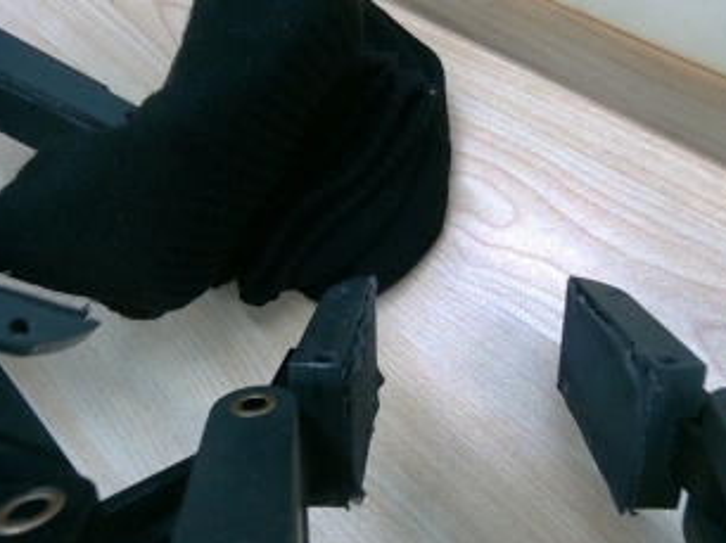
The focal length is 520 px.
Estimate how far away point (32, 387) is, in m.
0.156
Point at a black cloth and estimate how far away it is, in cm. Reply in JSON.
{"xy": [264, 183], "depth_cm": 12.9}
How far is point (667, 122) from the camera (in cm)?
14.3
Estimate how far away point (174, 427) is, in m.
0.142
